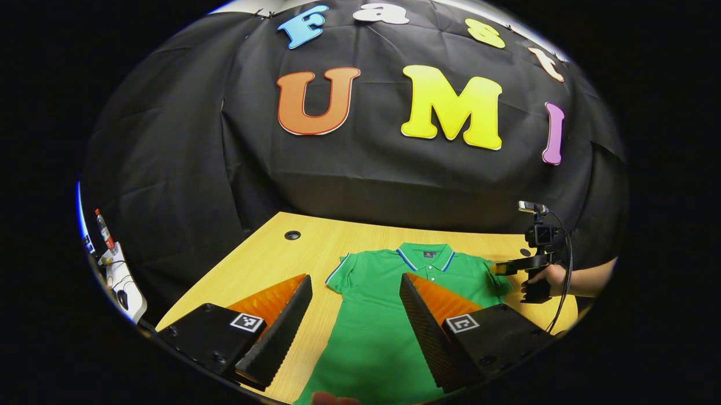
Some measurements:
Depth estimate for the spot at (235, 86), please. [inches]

19.3in

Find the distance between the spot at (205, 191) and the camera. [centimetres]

54.2cm

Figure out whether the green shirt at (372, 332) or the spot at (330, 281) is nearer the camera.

the green shirt at (372, 332)

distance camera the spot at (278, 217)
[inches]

26.5in

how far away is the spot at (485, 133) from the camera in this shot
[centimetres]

46.7cm

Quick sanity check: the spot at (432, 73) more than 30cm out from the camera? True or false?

true

